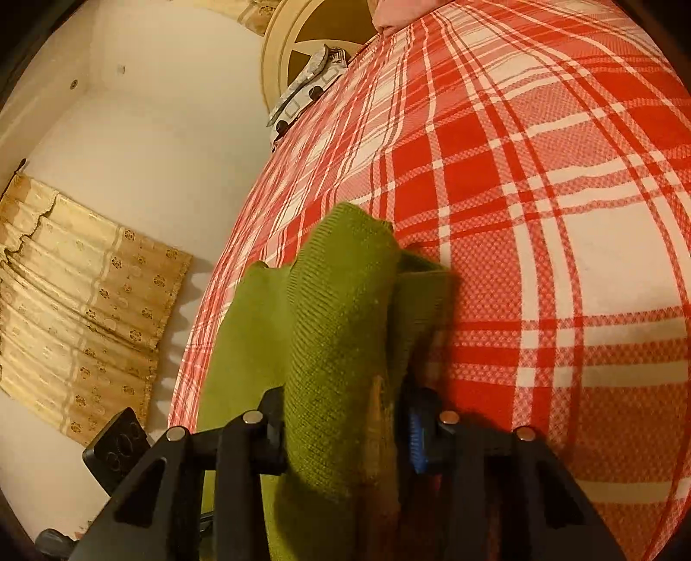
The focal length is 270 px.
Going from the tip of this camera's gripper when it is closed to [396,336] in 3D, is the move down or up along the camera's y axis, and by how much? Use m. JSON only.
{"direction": "up", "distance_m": 0.022}

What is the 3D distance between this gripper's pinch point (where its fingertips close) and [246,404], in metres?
0.08

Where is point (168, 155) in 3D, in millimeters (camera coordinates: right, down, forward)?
(-1374, -1084, 1468)

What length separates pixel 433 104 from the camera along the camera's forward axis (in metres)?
0.19

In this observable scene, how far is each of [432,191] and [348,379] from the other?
126 mm

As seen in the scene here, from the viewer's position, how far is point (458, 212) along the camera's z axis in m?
0.13

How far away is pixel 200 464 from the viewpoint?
64 millimetres

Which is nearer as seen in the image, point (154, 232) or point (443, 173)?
point (443, 173)

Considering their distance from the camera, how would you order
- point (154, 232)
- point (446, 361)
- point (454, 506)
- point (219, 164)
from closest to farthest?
1. point (454, 506)
2. point (446, 361)
3. point (154, 232)
4. point (219, 164)

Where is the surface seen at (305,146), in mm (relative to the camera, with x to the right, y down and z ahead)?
(-103, -361, 557)

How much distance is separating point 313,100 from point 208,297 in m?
0.98

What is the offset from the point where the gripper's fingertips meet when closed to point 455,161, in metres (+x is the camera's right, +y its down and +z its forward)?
(0.066, -0.122, 0.012)

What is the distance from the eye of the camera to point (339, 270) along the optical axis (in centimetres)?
8.7

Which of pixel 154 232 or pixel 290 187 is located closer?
pixel 290 187

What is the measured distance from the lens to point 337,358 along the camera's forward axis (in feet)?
0.26

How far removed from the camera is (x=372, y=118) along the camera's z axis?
28.4cm

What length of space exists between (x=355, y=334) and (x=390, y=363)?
0.075 ft

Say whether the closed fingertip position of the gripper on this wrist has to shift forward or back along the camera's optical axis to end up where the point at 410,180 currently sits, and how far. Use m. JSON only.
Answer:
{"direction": "forward", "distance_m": 0.040}

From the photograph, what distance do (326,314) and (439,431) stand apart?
52 millimetres

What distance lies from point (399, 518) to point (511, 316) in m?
0.09

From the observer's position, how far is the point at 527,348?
7.7 centimetres

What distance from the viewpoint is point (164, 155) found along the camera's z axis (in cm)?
144.8

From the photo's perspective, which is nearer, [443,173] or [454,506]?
[454,506]

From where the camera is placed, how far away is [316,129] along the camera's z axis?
0.55 meters

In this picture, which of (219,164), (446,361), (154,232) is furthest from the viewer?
(219,164)

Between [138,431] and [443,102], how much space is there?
1.462 feet

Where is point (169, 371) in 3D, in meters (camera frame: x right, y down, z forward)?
(-1.170, 0.487, 1.397)
